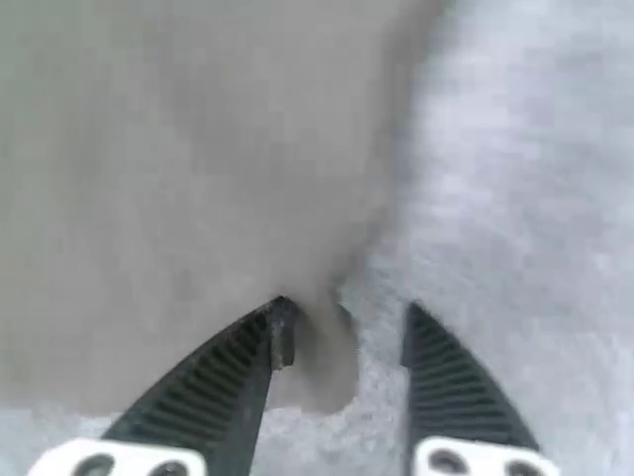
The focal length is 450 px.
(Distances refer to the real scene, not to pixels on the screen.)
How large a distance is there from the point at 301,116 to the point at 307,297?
6.4 centimetres

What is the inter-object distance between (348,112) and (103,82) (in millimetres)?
71

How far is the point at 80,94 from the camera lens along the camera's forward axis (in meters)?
0.12

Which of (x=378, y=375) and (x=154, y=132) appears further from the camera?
(x=378, y=375)

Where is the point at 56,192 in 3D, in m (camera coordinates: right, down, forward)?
(-0.081, -0.014, 0.135)

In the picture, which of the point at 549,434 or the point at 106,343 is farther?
the point at 549,434

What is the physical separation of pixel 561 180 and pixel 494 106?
0.125ft

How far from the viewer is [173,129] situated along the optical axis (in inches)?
5.18

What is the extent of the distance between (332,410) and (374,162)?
0.10 meters

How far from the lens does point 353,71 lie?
13.7 cm

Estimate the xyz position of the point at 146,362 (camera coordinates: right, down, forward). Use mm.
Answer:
(-62, 42, 153)

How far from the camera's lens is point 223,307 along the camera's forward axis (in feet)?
0.49

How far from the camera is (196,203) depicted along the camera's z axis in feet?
0.46

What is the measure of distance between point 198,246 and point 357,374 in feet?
0.27

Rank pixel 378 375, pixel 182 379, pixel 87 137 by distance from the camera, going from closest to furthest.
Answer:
pixel 182 379, pixel 87 137, pixel 378 375

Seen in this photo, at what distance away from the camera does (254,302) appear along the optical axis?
0.15 m

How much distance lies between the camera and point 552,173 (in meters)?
0.16

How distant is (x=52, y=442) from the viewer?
16.3 cm

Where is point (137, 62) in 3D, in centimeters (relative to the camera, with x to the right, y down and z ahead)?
(-5.2, -4.8, 12.3)

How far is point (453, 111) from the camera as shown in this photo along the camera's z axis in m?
0.14

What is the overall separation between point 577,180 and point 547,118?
0.087 ft

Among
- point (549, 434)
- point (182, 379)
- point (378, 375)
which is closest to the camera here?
point (182, 379)
